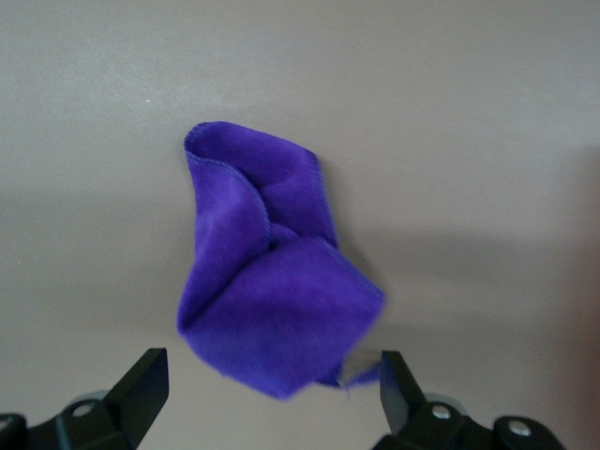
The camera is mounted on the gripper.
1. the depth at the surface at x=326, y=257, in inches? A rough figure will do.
Around 9 in
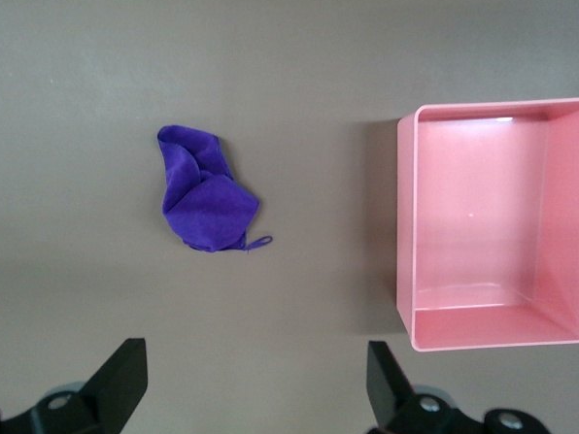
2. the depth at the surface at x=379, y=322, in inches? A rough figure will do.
Around 24 in
